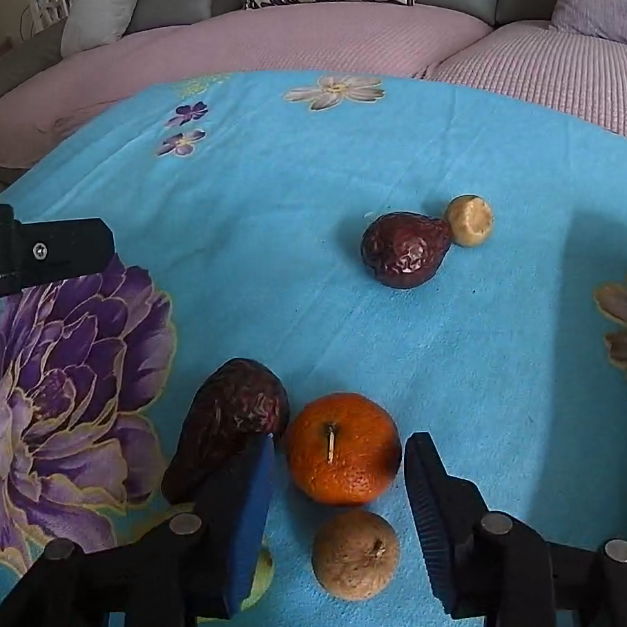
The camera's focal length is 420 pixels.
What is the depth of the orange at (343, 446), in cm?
12.8
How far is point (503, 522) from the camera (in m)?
0.07
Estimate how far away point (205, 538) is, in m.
0.07
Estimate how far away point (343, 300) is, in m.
0.18
